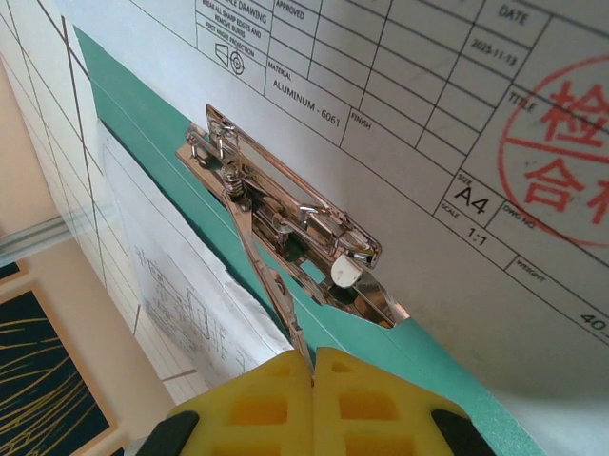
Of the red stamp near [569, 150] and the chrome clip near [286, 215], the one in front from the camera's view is the red stamp.
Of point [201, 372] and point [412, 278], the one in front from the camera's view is point [412, 278].
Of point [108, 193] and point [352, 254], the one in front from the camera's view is point [352, 254].
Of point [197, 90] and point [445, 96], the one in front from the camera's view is point [445, 96].
